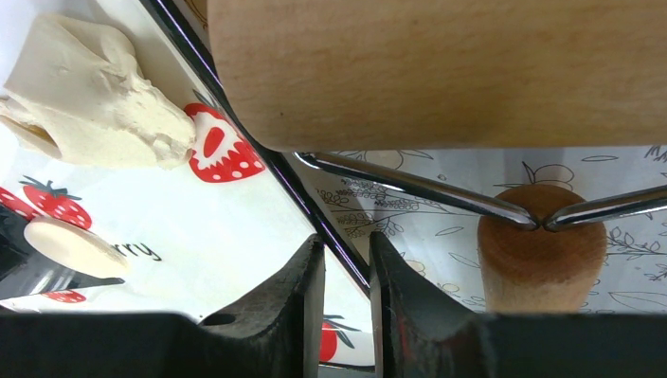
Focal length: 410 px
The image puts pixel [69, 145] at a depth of 11.7cm.
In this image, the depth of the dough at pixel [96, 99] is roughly 10.4cm.
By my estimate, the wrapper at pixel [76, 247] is 23.4cm from the camera.
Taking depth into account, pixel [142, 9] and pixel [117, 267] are 18.6cm apart.
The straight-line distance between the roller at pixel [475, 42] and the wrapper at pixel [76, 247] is 25.2cm.
